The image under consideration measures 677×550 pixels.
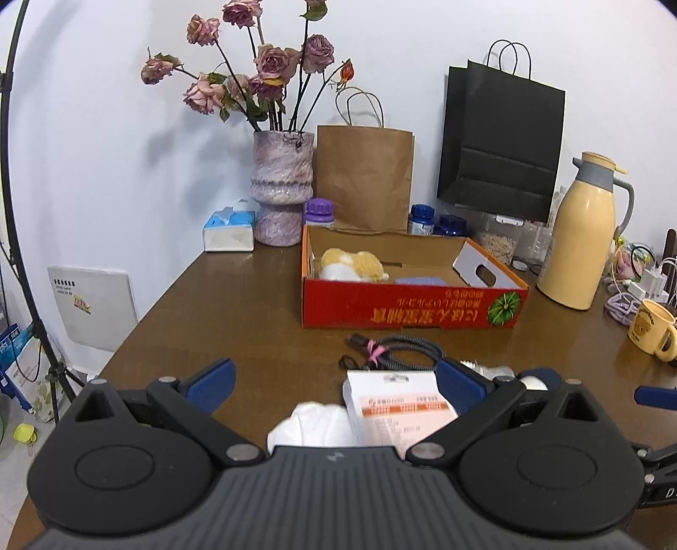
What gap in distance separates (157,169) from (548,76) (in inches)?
42.32

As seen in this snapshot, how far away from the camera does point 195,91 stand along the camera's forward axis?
1.377ft

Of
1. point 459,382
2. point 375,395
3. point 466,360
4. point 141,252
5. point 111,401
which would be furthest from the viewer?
point 141,252

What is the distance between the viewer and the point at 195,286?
47.9 centimetres

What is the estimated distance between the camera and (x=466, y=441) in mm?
62

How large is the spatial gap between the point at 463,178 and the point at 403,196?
13.8 centimetres

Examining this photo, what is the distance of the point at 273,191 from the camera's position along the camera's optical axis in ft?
1.966

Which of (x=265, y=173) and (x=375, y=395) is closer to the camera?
(x=375, y=395)

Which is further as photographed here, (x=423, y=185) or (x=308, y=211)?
(x=423, y=185)

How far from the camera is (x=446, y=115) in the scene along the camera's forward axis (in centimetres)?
63.2

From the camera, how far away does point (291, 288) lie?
502mm

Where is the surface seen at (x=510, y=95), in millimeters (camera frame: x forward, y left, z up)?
(522, -377, 405)

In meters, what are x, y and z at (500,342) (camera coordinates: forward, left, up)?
(0.406, -0.236, -0.087)

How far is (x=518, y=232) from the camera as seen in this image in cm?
65.7

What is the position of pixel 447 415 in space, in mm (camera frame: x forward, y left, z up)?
(255, -100, -120)

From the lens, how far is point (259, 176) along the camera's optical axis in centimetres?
59.4

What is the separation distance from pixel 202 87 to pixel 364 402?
52.4 centimetres

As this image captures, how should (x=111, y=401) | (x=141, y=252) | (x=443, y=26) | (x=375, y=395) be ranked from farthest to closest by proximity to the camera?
(x=141, y=252) → (x=443, y=26) → (x=375, y=395) → (x=111, y=401)

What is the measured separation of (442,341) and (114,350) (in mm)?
1137

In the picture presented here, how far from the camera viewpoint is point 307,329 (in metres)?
0.405

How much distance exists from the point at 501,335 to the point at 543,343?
3.08 inches

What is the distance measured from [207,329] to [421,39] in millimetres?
746
